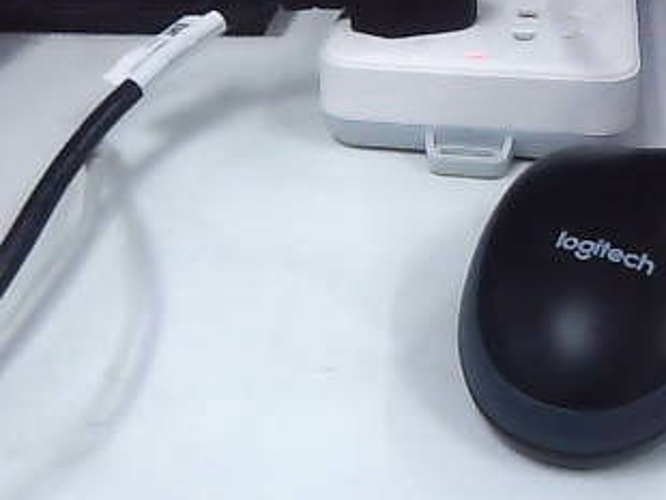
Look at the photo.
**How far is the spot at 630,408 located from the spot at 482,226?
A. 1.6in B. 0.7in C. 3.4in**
C

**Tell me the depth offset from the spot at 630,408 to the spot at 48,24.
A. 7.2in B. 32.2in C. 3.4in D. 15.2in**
A

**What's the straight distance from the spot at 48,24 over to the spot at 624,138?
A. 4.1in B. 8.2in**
B

